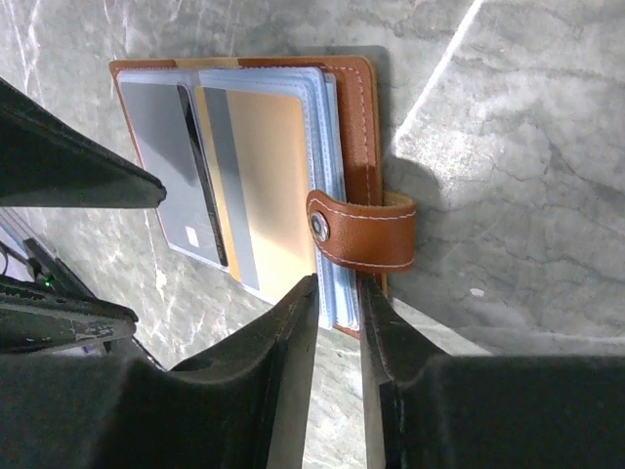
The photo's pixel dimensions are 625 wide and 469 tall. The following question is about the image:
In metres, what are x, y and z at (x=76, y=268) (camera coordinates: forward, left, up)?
(0.480, 0.252, -0.036)

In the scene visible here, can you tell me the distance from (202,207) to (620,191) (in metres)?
0.16

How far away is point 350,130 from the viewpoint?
128 millimetres

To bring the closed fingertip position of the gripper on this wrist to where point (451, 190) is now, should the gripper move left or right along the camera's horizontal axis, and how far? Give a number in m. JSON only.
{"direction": "right", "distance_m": 0.031}

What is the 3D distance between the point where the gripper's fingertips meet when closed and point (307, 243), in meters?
0.02

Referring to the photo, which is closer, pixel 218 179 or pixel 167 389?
pixel 167 389

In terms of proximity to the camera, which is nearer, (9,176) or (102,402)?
(102,402)

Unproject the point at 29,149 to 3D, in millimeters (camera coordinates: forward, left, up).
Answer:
(171, 107, 33)

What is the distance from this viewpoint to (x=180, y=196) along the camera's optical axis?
0.21 m

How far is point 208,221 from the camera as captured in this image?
202 mm

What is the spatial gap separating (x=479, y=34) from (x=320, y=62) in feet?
0.15

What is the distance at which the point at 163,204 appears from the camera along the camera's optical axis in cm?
23.0

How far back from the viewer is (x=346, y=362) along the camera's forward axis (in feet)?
0.62

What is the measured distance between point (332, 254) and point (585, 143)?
0.07m

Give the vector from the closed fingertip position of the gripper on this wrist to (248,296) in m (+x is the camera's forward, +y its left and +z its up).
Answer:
(0.081, 0.042, -0.015)

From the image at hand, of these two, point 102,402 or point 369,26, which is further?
point 369,26

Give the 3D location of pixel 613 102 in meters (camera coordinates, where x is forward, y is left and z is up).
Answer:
(0.082, -0.063, 0.028)

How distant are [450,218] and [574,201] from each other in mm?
34

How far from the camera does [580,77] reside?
8.5 centimetres

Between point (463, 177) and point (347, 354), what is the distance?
0.340 feet

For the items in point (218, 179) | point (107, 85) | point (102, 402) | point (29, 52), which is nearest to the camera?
point (102, 402)

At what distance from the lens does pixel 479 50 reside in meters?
0.10

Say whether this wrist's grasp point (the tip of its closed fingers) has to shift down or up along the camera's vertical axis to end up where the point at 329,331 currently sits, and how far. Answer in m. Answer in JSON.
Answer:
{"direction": "down", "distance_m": 0.025}

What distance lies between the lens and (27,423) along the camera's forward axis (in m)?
0.03

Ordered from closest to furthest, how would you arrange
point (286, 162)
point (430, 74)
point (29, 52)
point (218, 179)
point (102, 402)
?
point (102, 402) → point (430, 74) → point (286, 162) → point (218, 179) → point (29, 52)

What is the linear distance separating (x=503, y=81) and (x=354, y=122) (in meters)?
0.04

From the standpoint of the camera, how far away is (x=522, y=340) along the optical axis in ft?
0.39
